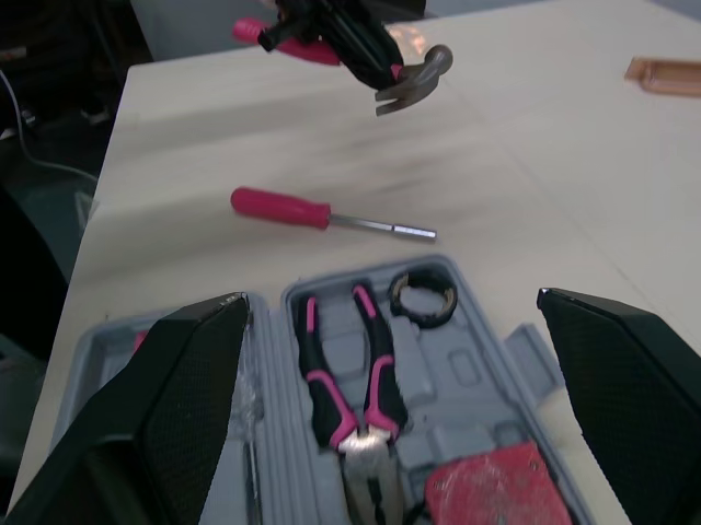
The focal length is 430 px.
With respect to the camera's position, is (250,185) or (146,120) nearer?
(250,185)

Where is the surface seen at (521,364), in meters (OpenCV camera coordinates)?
(0.093, 0.054, 0.235)

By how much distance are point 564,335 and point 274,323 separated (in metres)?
0.204

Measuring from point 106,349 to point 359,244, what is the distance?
7.36 inches

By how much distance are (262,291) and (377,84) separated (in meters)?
0.173

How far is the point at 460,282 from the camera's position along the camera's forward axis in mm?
279

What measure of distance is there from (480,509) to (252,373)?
0.137 m

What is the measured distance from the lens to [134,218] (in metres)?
0.381

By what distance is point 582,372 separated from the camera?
84 mm

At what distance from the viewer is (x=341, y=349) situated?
10.26 inches

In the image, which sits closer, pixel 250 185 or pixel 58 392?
pixel 58 392

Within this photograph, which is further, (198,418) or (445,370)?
(445,370)

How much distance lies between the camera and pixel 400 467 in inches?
8.28

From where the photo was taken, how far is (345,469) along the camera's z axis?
0.208m

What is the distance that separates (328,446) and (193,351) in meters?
0.164

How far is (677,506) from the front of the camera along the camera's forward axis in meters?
0.061

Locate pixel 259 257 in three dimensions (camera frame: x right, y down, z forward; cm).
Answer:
(-7.1, -0.6, 33.3)

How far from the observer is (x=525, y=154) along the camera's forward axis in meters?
0.407

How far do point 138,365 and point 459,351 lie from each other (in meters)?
0.215

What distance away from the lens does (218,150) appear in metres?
0.447

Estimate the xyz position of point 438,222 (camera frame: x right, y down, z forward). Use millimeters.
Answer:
(70, -34, 347)

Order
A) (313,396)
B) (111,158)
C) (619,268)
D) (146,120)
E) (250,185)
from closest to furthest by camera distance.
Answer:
(313,396) < (619,268) < (250,185) < (111,158) < (146,120)

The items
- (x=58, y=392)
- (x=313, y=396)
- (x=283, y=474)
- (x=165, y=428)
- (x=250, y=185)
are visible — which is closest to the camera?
(x=165, y=428)
